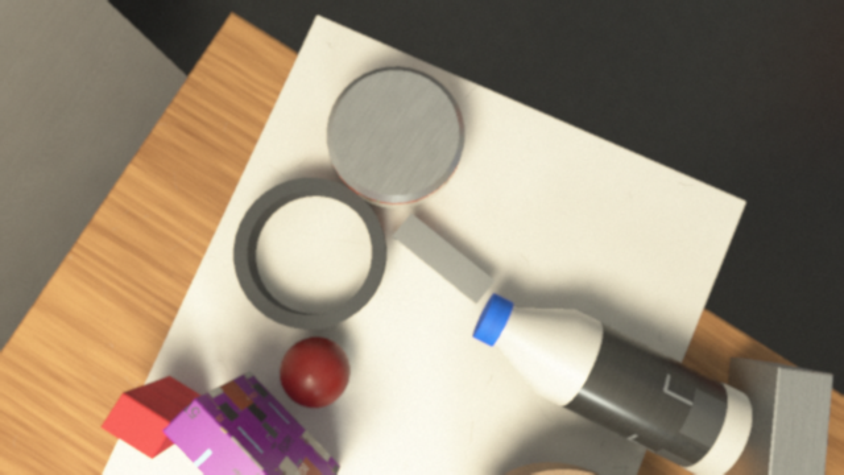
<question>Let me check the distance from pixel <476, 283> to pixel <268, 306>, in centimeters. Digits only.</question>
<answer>13</answer>
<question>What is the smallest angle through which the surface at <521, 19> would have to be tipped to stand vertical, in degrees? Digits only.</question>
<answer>90</answer>
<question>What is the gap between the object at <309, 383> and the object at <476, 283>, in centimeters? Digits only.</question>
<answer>7</answer>
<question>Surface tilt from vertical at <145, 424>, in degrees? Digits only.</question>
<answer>90</answer>
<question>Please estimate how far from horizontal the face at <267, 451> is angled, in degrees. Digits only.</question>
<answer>90</answer>
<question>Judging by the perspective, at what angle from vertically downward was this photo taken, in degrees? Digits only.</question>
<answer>5</answer>
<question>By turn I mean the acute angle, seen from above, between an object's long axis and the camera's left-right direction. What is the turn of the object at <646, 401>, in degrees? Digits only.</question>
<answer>27</answer>
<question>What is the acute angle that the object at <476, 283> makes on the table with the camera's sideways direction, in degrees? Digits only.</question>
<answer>39</answer>
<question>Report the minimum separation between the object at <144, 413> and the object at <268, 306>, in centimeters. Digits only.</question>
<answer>7</answer>
